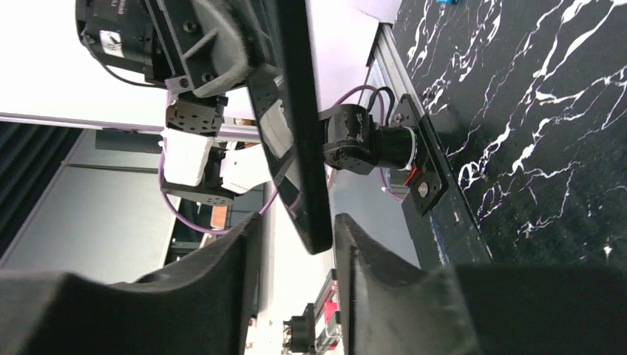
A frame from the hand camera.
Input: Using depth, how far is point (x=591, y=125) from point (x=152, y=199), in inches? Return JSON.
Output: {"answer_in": 127}
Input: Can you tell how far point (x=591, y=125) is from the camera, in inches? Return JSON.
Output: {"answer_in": 9}
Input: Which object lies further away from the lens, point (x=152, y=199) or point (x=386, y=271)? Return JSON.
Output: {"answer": "point (x=152, y=199)"}
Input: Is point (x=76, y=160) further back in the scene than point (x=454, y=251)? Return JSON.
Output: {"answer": true}
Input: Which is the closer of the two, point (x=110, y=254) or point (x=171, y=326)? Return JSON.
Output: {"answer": "point (x=171, y=326)"}
